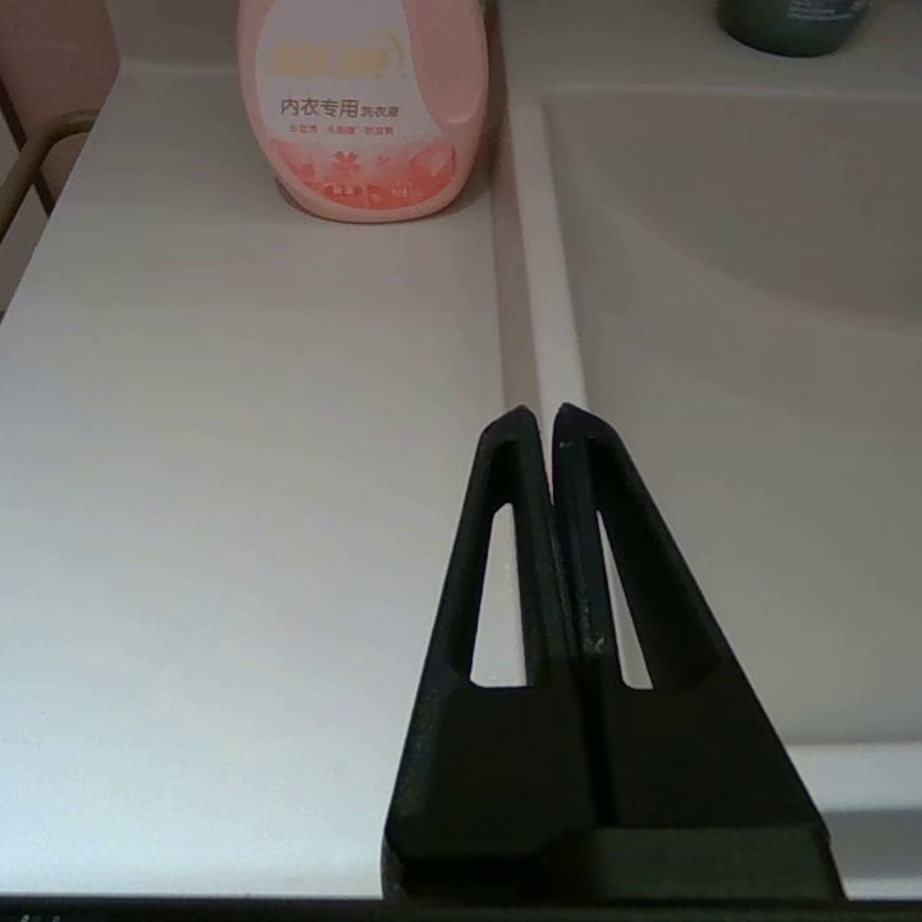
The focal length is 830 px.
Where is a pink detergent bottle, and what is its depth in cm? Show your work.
Location: (364, 108)
Edge pixels: (246, 111), (484, 111)
Size in the image = 484 − 246 = 238 px
Real size ≈ 11.5 cm
Distance = focal length × real size / size in the image = 830 × 11.5 / 238 = 40.1 cm
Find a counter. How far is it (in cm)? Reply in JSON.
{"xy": [164, 511], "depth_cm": 34.1}
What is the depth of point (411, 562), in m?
0.328
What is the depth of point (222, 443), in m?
0.362
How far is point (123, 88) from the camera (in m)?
0.512
